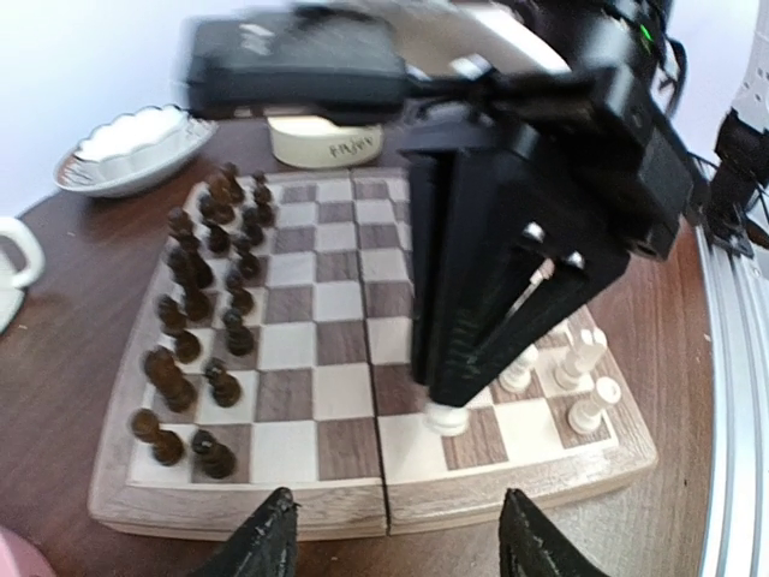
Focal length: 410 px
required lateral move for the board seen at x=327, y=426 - Left.
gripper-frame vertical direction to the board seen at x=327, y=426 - Down.
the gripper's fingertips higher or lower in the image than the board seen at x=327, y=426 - Lower.
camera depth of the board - 180 mm.
